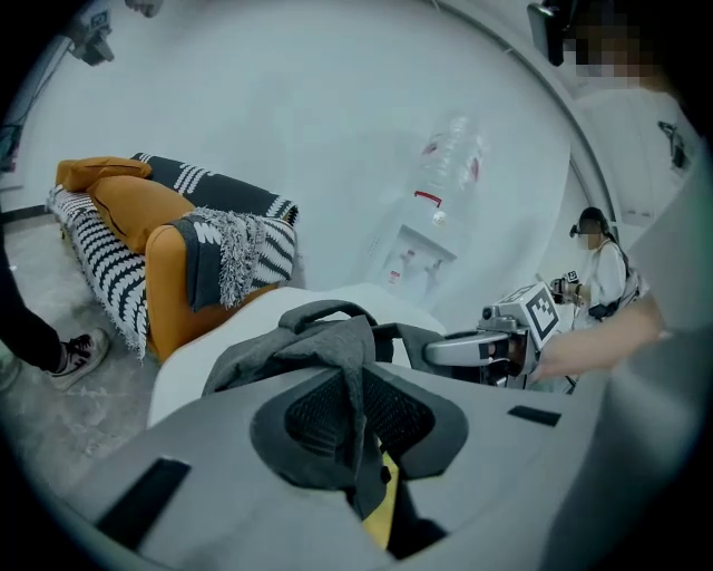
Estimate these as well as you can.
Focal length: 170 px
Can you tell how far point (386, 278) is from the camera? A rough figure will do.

Roughly 0.61 m from the viewpoint.

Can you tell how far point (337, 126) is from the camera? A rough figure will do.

Roughly 0.67 m from the viewpoint.

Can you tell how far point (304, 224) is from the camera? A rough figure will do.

Roughly 0.83 m from the viewpoint.

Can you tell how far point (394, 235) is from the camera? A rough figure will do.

Roughly 0.54 m from the viewpoint.

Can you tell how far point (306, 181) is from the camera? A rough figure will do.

Roughly 0.76 m from the viewpoint.

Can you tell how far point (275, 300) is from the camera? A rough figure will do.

Roughly 0.37 m from the viewpoint.

